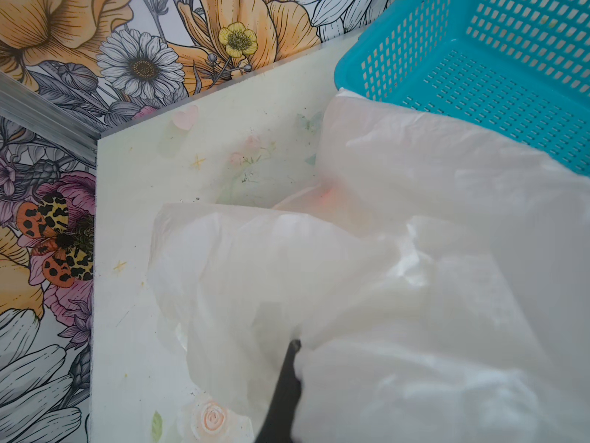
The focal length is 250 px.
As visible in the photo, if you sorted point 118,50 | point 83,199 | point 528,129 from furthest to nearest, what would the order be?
point 83,199 > point 118,50 > point 528,129

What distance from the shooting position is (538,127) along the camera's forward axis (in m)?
0.31

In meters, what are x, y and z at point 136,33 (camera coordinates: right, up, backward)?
(-0.239, 0.266, -0.376)

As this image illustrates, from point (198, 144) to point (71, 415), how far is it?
43.0 cm

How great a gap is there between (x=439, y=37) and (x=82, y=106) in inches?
24.19

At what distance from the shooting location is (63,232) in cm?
44.4

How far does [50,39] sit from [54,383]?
461 mm

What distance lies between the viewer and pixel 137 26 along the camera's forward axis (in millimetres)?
369

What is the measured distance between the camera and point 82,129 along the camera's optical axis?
0.49m

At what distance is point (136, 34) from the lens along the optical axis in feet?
1.24

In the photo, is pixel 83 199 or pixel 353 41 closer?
pixel 353 41

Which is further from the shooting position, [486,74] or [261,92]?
[261,92]

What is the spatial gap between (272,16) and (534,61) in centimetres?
38.0

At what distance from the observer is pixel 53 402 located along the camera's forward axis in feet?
1.22

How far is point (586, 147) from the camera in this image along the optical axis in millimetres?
288

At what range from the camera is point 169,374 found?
34.9 centimetres

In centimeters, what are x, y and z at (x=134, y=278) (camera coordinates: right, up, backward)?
(-24.8, -8.2, -39.9)

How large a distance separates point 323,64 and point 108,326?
518mm

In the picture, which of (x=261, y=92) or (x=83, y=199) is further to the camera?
(x=83, y=199)

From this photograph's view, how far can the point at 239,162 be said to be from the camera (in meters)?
0.41

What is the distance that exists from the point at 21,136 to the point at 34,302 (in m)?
0.25

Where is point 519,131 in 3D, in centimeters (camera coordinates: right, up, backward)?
(29.6, 11.1, -31.3)

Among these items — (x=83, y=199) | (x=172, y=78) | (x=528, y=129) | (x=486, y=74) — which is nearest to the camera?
(x=528, y=129)
